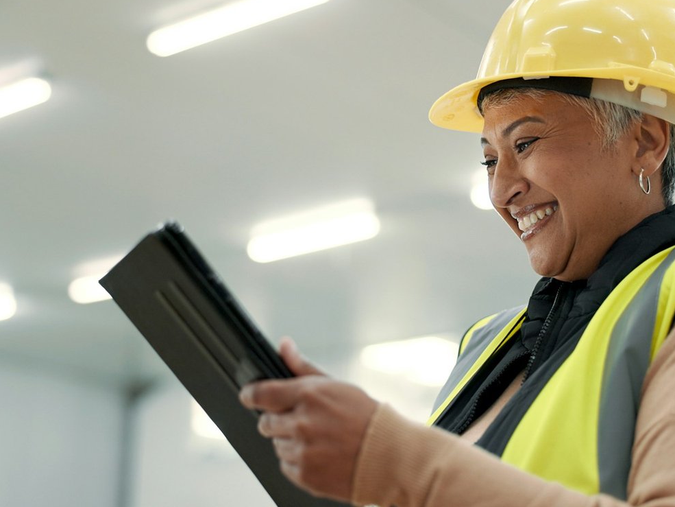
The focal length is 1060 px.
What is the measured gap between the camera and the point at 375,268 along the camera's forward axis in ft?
32.8

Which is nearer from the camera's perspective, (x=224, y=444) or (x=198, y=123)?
(x=198, y=123)

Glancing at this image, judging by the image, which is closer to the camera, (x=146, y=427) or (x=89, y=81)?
(x=89, y=81)

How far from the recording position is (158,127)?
23.0 feet

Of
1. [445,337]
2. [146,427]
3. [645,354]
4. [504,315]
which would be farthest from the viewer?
[146,427]

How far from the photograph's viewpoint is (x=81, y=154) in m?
7.47

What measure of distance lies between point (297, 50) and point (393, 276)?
4.61m

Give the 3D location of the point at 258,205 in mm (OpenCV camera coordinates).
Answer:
(-627, -380, 8480)

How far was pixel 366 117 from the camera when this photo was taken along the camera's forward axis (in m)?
6.83

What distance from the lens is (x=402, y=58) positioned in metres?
6.03

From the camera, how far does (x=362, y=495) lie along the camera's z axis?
3.41ft

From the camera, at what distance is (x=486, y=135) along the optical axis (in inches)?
70.6

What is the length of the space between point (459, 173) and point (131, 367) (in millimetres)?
7951

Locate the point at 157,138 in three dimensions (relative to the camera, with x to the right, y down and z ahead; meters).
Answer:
(-1.19, -0.77, 7.18)

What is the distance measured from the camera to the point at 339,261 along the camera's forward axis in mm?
9791

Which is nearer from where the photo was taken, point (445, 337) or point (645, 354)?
point (645, 354)

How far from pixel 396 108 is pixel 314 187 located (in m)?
1.54

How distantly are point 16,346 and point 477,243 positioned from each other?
22.3 ft

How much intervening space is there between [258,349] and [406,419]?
0.62 ft

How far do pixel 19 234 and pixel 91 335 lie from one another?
152 inches

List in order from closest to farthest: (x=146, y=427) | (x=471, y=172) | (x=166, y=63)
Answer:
(x=166, y=63) < (x=471, y=172) < (x=146, y=427)

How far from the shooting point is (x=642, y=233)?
1.60 meters

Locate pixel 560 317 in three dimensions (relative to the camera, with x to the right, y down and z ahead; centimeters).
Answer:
(34, 10, 161)
